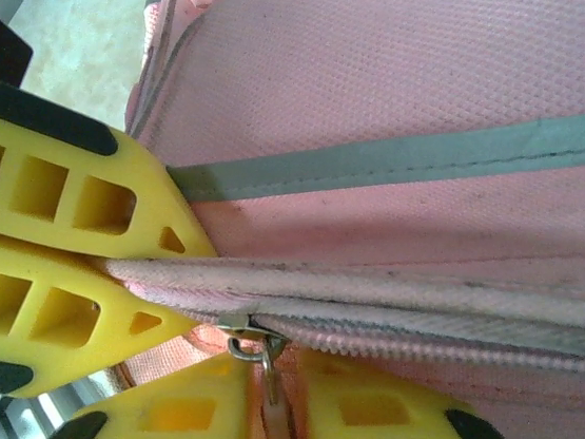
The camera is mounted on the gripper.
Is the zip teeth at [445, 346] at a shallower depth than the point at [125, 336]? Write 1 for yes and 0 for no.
1
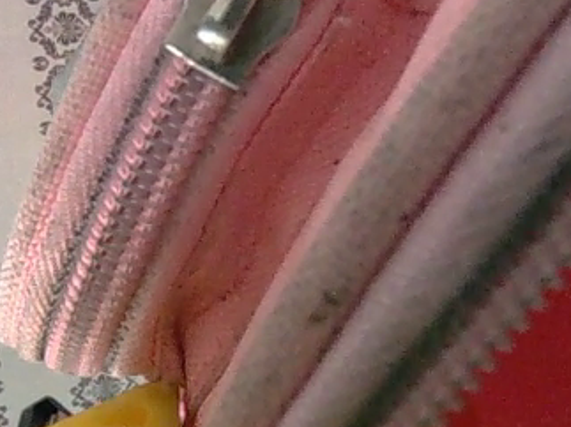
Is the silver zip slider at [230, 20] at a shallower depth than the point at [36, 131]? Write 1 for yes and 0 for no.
1
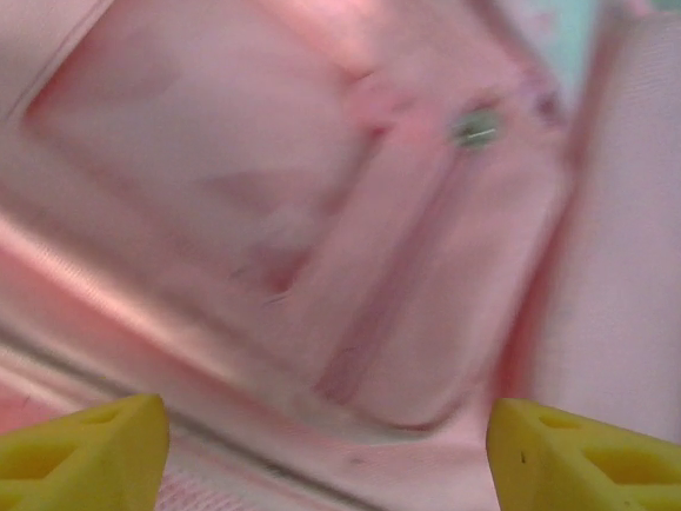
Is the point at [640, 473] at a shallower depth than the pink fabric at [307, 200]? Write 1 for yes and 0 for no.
1
